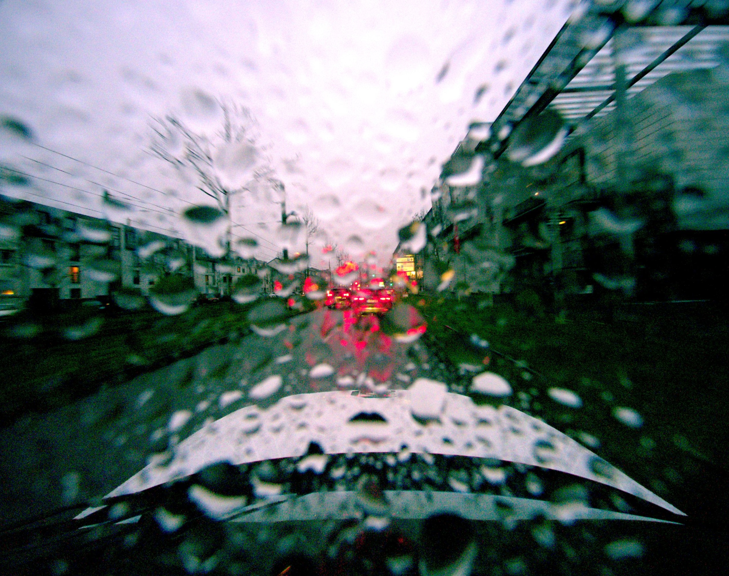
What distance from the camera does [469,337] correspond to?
6922mm

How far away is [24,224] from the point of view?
2381cm

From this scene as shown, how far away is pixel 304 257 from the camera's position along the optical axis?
78.7ft

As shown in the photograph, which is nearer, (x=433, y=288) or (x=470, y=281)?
(x=433, y=288)

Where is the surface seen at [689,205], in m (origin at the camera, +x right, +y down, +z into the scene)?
(19.50, -4.89, 16.63)

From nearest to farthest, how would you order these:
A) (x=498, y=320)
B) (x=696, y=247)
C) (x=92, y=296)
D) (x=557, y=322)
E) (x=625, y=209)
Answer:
(x=557, y=322) → (x=498, y=320) → (x=625, y=209) → (x=696, y=247) → (x=92, y=296)

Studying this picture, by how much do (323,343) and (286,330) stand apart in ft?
10.5

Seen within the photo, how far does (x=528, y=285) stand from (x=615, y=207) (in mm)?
7453

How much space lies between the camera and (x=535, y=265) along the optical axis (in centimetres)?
3145

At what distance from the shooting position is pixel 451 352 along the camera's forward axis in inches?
227

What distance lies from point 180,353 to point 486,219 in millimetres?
13659

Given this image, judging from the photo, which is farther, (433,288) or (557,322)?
(433,288)

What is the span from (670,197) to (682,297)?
6261mm

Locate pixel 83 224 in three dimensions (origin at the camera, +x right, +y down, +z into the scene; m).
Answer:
(-38.90, -8.28, 37.09)

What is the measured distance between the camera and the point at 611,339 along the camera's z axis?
20.4ft

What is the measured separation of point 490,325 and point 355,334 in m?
5.42

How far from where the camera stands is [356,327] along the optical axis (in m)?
11.7

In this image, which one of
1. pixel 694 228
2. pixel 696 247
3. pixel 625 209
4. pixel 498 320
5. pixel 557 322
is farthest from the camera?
pixel 696 247

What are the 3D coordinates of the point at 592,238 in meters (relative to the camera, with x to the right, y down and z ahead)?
(18.62, -3.96, 22.82)

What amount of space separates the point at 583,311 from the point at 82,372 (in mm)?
16111

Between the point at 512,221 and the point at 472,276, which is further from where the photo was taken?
the point at 472,276

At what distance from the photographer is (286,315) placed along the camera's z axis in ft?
46.8

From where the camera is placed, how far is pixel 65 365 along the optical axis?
5.04 m
